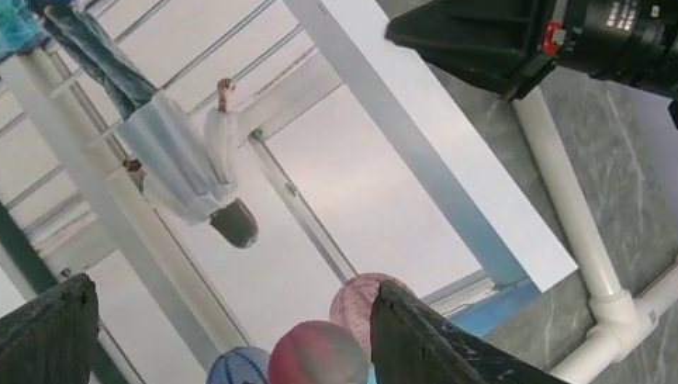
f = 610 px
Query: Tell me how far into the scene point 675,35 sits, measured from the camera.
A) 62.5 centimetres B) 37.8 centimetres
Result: B
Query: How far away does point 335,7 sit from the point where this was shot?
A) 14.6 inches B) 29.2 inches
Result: A
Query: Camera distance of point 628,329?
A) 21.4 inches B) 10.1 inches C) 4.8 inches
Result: A
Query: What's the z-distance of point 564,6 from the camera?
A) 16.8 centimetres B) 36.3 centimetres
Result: B
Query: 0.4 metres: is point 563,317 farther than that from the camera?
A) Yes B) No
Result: A
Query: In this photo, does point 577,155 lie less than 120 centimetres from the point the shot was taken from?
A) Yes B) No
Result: A
